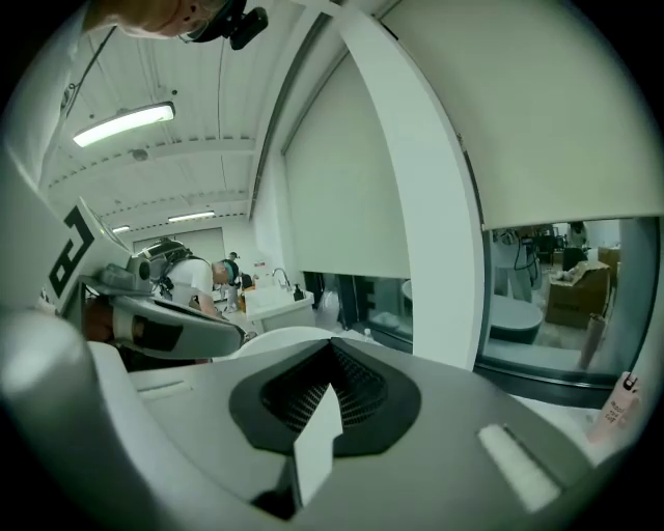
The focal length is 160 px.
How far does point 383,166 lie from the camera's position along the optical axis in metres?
0.658

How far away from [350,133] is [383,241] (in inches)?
27.28

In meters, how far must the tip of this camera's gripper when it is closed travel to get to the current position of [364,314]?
1.358

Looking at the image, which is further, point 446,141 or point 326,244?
point 326,244

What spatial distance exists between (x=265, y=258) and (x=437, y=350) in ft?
9.351

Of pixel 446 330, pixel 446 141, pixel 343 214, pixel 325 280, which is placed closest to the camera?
pixel 446 141

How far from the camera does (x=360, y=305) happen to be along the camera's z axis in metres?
1.347

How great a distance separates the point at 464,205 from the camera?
0.316m

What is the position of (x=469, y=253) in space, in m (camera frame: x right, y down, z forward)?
(0.352, -0.028, 0.327)

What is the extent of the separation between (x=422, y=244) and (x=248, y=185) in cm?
392.8

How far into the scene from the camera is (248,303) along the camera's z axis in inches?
48.99

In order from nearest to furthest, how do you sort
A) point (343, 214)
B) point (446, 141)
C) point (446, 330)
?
point (446, 141) < point (446, 330) < point (343, 214)

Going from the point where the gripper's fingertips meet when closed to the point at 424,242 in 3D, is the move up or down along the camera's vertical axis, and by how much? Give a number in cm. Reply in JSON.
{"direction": "up", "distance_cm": 12.0}

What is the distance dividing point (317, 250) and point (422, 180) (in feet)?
3.482

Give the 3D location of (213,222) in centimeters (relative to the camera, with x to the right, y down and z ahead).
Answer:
(-397.3, -139.3, 436.2)

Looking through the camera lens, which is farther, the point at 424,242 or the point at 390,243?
the point at 390,243

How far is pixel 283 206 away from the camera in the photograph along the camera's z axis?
180.7cm

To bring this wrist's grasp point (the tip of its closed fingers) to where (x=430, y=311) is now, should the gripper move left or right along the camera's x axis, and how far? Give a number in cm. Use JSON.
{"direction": "right", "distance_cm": 32.0}

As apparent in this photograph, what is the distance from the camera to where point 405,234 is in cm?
64.5

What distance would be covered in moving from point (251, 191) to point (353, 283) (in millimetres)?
3147

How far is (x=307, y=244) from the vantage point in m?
1.543

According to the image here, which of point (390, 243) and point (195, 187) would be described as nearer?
point (390, 243)

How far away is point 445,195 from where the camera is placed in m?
0.351

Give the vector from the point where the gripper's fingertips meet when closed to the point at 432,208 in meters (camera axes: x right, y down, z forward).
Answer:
(0.293, -0.213, 0.286)

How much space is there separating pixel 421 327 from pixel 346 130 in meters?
1.127

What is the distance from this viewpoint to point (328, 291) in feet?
5.345

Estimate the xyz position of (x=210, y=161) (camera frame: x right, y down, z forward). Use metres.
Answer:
(-2.106, -1.773, 1.977)
